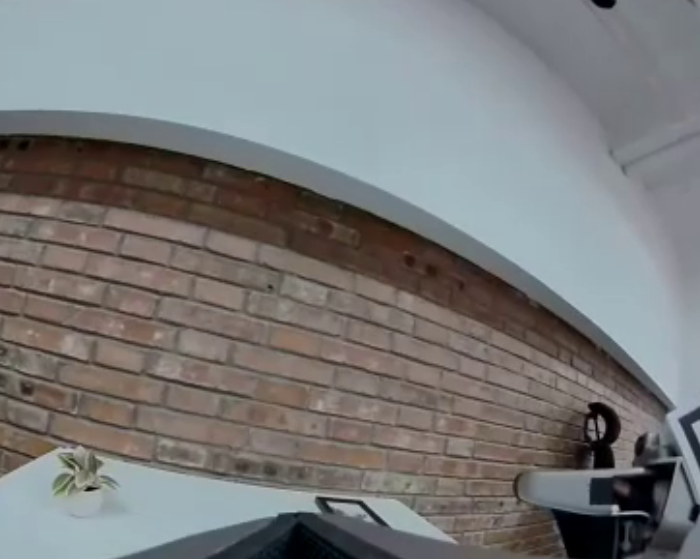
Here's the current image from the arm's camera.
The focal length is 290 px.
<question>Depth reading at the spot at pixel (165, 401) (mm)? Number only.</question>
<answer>463</answer>
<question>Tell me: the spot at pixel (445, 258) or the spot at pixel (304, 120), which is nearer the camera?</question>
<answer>spot at pixel (304, 120)</answer>
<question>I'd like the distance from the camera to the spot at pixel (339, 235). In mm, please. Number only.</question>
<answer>740</answer>
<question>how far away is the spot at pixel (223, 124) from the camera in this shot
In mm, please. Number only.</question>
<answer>543</answer>
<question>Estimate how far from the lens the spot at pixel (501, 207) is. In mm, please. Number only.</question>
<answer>832</answer>
